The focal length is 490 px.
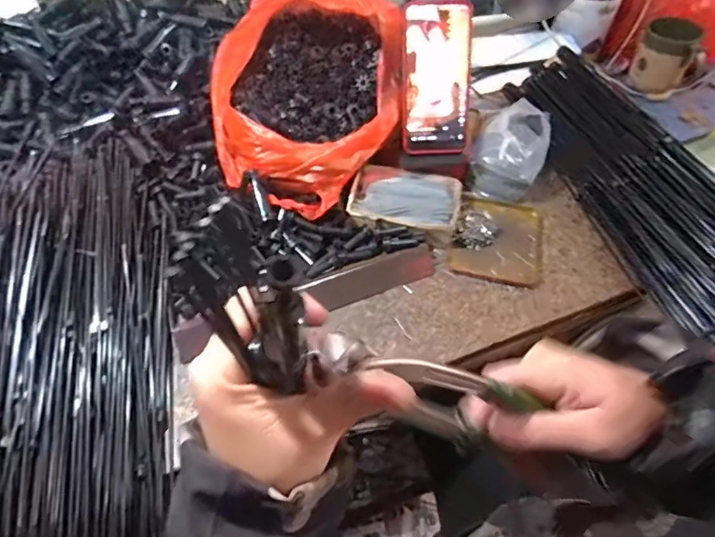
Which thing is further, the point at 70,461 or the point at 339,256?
the point at 339,256

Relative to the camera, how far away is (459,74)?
0.567m

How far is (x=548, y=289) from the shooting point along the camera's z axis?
0.548 m

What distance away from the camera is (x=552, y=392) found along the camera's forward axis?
0.272m

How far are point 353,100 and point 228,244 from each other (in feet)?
0.772

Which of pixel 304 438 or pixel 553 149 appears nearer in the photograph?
pixel 304 438

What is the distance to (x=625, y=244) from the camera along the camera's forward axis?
22.22 inches

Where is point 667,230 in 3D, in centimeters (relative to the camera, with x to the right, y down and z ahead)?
(35.4, -4.3, 55.9)

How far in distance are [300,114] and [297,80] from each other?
0.049 meters

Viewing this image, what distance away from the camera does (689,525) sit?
26.7cm

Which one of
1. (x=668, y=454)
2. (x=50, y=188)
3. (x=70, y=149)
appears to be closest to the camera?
(x=668, y=454)

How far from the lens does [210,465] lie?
0.692 feet

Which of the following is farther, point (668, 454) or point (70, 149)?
point (70, 149)

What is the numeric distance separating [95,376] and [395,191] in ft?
1.240

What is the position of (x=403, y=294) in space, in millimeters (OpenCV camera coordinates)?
(52, 29, 543)

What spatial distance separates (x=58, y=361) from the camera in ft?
1.447

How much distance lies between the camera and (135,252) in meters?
0.528

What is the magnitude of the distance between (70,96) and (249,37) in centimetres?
27.2

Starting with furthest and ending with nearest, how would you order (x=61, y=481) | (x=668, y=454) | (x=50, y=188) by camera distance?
1. (x=50, y=188)
2. (x=61, y=481)
3. (x=668, y=454)

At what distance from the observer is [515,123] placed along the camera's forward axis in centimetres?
63.9

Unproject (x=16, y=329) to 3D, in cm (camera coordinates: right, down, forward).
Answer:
(-30.1, 5.4, 43.2)

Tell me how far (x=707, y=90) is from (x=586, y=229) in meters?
0.507

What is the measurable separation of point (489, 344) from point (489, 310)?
0.045 metres
